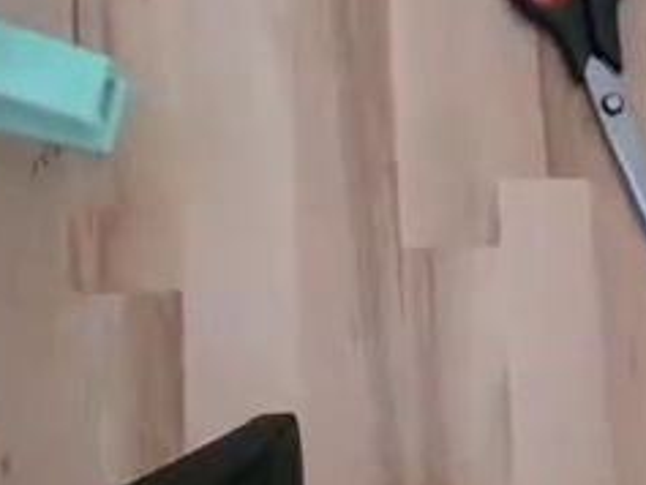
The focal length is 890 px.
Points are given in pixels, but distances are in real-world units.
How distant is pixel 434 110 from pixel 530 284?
89mm

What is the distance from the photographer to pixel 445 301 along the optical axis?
38.0 centimetres

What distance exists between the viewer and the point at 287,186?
393 millimetres

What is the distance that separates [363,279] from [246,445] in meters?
0.287

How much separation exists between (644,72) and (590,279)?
107 mm

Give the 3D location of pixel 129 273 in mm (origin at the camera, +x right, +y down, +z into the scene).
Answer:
(-75, 13, 383)

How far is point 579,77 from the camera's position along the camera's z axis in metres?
0.403

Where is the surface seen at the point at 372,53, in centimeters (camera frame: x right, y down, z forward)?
(2.4, -8.5, 40.8)

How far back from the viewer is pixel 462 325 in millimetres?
378

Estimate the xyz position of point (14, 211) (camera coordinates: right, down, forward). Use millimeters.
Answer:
(-119, -11, 390)

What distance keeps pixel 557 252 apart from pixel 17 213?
22.3 centimetres

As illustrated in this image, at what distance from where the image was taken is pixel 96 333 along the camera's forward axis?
37.7 cm

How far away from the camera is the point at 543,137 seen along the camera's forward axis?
1.307ft

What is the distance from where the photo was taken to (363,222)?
1.276 ft

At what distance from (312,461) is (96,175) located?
14.7 cm

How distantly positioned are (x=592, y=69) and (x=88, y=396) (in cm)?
25.8

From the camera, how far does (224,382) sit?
37.2cm

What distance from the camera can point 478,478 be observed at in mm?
362
